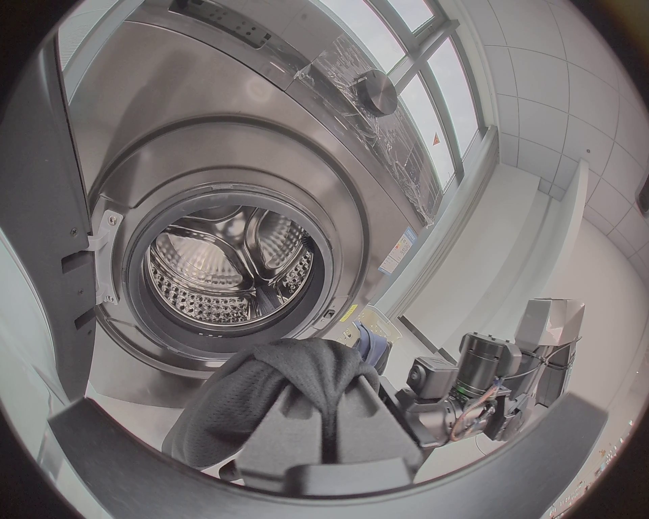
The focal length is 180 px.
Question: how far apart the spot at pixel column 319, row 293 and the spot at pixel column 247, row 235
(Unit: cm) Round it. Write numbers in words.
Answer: twenty-nine centimetres

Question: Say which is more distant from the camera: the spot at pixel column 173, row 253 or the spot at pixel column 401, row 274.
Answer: the spot at pixel column 401, row 274

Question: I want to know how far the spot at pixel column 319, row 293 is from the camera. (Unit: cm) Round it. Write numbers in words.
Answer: thirty-two centimetres

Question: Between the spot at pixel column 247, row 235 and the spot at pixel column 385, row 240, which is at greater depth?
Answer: the spot at pixel column 247, row 235

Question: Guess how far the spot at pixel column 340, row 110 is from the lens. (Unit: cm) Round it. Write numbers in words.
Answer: sixteen centimetres

